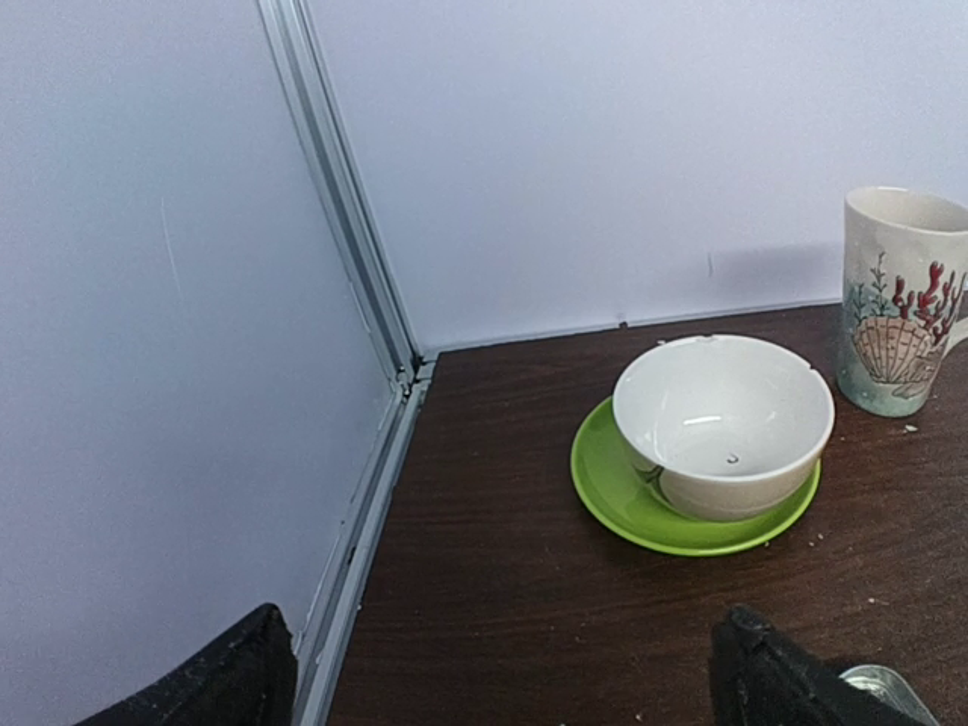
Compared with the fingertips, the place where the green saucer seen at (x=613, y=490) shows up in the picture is higher.
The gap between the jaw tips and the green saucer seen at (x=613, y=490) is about 8.0 inches.
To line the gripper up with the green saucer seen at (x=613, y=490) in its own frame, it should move 2.6 inches right and 3.6 inches down.
